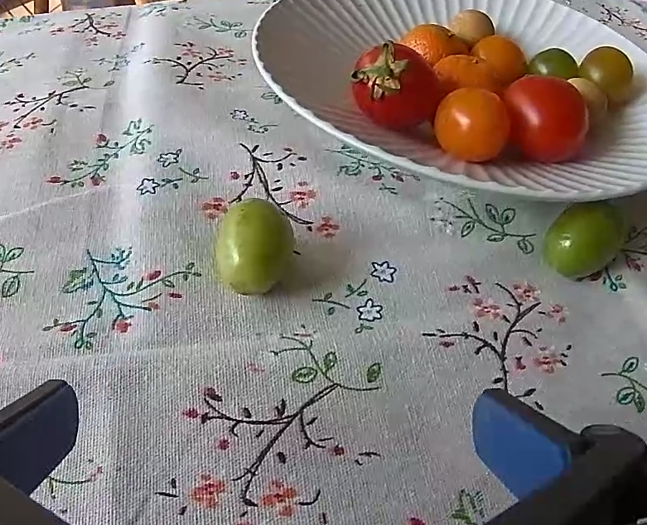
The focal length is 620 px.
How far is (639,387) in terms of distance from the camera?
0.191 meters

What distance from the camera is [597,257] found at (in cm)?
21.5

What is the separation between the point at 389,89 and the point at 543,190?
7.2 centimetres

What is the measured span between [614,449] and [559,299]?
0.138 metres

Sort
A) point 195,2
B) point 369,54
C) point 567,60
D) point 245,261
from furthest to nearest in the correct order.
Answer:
point 195,2, point 567,60, point 369,54, point 245,261

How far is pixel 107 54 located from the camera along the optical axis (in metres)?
0.331

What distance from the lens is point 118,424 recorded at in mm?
172

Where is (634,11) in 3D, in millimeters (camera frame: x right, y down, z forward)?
(259, -202, 430)

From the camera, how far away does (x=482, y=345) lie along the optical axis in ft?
0.662

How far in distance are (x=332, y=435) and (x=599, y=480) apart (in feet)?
0.347

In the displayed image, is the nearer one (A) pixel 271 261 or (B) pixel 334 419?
(B) pixel 334 419

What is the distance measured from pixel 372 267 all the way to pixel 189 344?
0.236 feet

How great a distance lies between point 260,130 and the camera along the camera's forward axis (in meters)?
0.272

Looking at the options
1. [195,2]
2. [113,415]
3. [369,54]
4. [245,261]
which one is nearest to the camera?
[113,415]

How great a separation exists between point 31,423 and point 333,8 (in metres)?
0.266

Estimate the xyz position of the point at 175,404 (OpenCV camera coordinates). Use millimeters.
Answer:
(-44, 43, 179)

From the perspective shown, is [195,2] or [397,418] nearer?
[397,418]

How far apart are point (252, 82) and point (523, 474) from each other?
250 mm

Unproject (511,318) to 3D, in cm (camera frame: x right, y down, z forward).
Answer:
(6.6, 2.0, 21.0)

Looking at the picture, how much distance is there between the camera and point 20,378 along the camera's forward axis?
17.7cm

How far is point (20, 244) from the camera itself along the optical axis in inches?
8.62

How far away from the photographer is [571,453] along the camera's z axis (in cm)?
9.4

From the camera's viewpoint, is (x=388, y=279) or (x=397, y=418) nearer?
(x=397, y=418)
